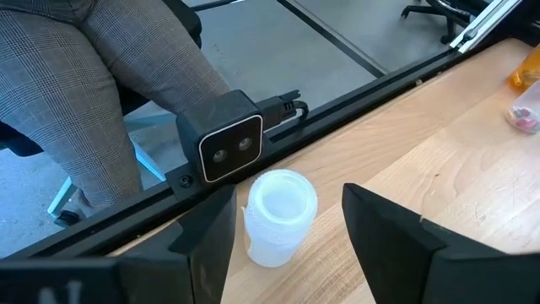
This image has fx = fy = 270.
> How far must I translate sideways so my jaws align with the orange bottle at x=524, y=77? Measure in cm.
right by 25.9 centimetres
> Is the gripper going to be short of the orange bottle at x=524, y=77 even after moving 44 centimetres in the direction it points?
no
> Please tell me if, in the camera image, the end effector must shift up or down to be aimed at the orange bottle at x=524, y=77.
up
